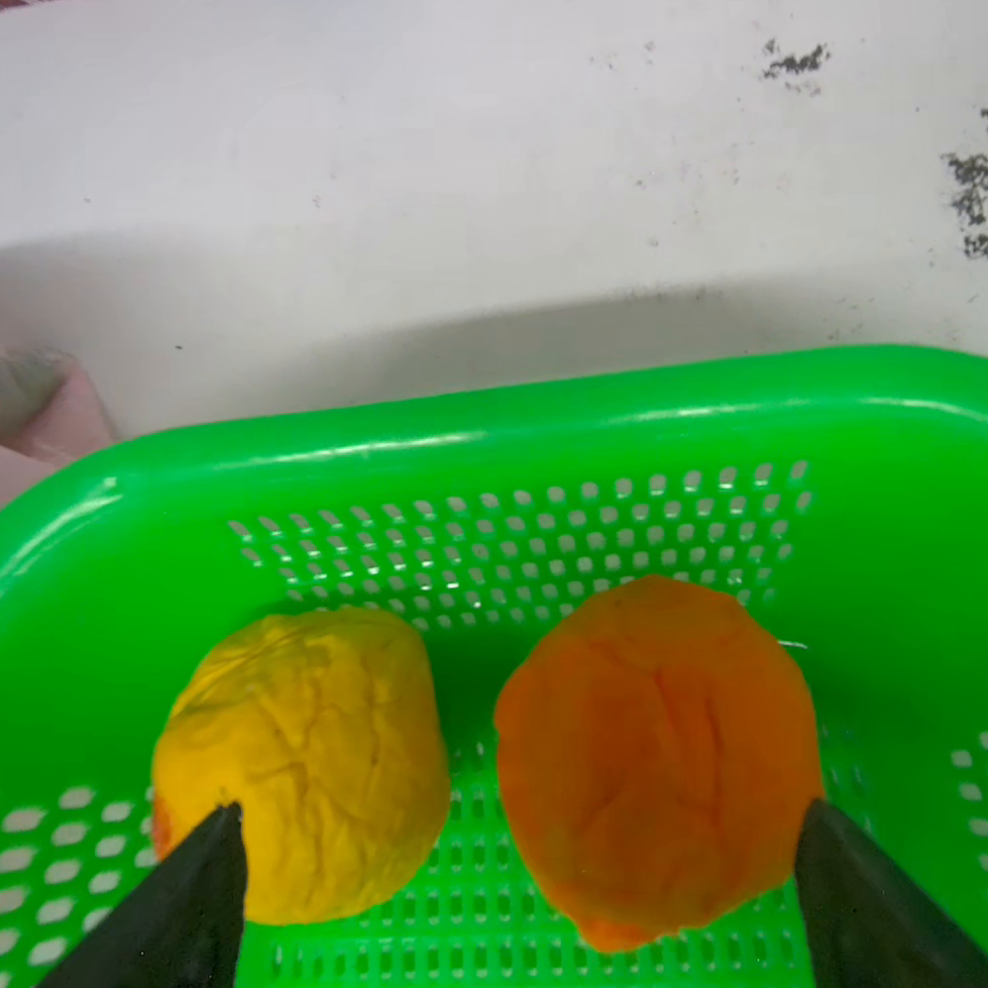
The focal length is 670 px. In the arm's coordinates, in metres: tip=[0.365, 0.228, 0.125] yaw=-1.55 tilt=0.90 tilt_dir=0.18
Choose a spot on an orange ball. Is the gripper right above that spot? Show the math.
Orange ball: pixel (658, 743)
Where the gripper would land: (552, 824)
Offset right in the image ≈ 0.020 m
Offset up in the image ≈ 0.013 m
Image right, in the arm's axes = (cos(yaw), sin(yaw)) = (cos(-1.55), sin(-1.55)) = (0.021, -1.000)
Image up, in the arm's axes = (-sin(yaw), cos(yaw)) = (1.000, 0.021)
Move = offset right · image right + offset up · image up = 0.020 · (0.021, -1.000) + 0.013 · (1.000, 0.021) = (0.013, -0.020) m
Target = tip + move = (0.365, 0.228) + (0.013, -0.020) = (0.378, 0.208) m
Length of the move = √(0.013² + (-0.020)²) = 0.024 m
Lined up (within 0.02 m)? 0.024 ≥ 0.02, so no
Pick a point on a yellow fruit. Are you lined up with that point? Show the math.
Yellow fruit: pixel (301, 734)
Where the gripper would land: (552, 824)
Offset right in the image ≈ -0.055 m
Offset up in the image ≈ 0.015 m
Image right, in the arm's axes = (cos(yaw), sin(yaw)) = (cos(-1.55), sin(-1.55)) = (0.021, -1.000)
Image up, in the arm's axes = (-sin(yaw), cos(yaw)) = (1.000, 0.021)
Move = offset right · image right + offset up · image up = -0.055 · (0.021, -1.000) + 0.015 · (1.000, 0.021) = (0.014, 0.055) m
Target = tip + move = (0.365, 0.228) + (0.014, 0.055) = (0.379, 0.283) m
Length of the move = √(0.014² + 0.055²) = 0.057 m
Lined up (within 0.02 m)? 0.057 ≥ 0.02, so no
